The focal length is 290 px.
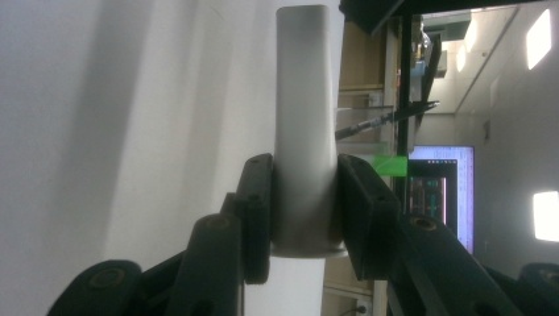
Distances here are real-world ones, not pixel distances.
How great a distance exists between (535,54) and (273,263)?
2.994 m

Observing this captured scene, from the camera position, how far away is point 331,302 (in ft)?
5.565

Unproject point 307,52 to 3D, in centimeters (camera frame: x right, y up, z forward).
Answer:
(0.9, 3.4, 9.2)

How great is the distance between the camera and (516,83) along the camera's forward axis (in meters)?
2.425

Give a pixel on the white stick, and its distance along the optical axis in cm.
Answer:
(302, 119), 8.7 cm

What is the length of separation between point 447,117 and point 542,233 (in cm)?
130.2

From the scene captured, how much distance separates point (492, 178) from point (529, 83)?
0.851m

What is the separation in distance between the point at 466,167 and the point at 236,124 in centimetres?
291.4

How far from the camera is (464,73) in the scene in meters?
2.862

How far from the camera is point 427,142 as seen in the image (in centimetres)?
290.8

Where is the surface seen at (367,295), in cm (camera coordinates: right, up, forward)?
(49.8, -77.9, 161.2)

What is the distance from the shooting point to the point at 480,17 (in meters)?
2.752

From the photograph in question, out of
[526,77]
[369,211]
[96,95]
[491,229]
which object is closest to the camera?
[369,211]

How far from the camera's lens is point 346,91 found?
1657 mm

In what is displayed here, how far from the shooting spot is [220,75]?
18.2 centimetres

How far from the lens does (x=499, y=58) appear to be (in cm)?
261.9

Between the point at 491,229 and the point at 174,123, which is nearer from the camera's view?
the point at 174,123

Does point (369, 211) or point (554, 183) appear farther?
point (554, 183)
